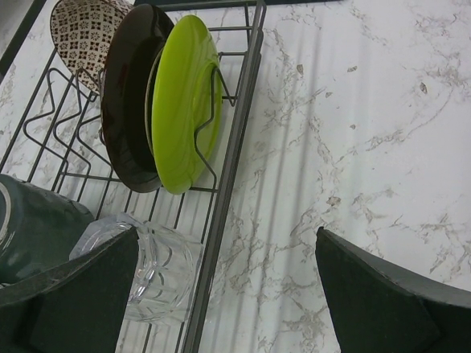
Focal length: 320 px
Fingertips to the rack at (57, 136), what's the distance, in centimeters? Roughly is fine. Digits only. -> 36
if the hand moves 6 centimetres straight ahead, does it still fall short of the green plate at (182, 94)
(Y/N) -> Y.
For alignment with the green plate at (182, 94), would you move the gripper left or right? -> left
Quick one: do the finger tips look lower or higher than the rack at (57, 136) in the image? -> Lower.
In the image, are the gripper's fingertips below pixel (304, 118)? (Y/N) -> Y.
